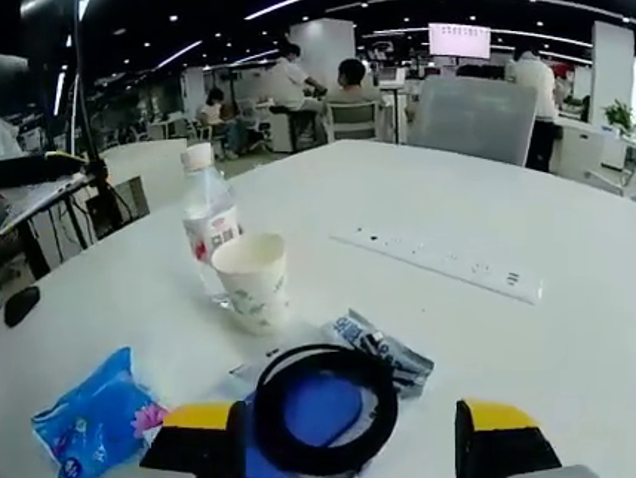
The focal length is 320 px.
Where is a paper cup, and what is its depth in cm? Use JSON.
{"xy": [249, 273], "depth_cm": 25.3}
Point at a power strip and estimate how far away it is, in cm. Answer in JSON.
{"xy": [497, 276], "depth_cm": 35.5}
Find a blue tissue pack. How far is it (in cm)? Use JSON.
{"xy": [95, 428], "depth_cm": 17.2}
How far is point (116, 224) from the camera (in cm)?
81.6
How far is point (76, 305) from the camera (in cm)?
35.5
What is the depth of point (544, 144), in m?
1.879
